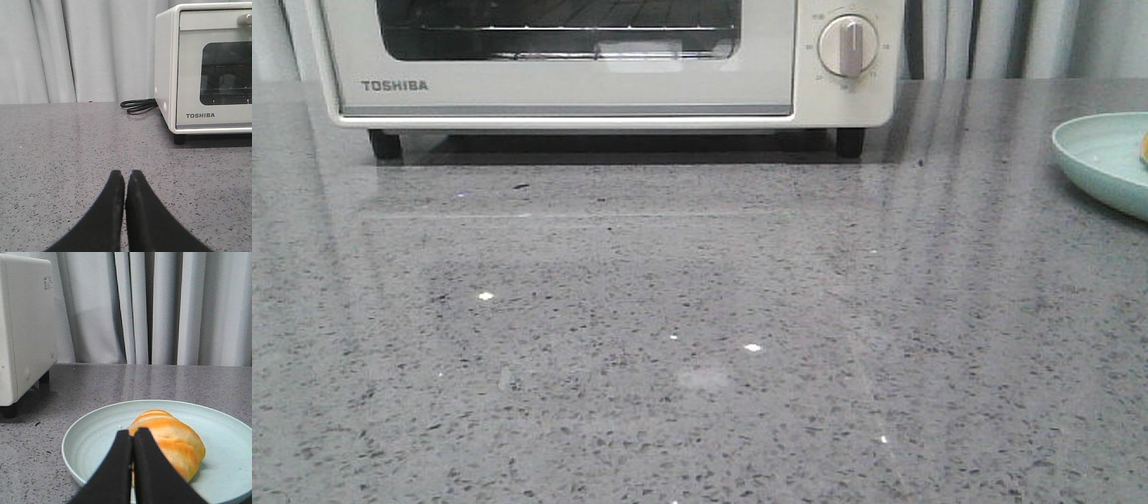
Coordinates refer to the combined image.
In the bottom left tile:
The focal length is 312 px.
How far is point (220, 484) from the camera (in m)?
0.29
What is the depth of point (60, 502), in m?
0.27
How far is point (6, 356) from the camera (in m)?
0.37
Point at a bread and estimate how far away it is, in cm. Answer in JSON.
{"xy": [170, 440], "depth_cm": 28.2}
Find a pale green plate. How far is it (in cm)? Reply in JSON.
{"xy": [237, 462], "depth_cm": 31.7}
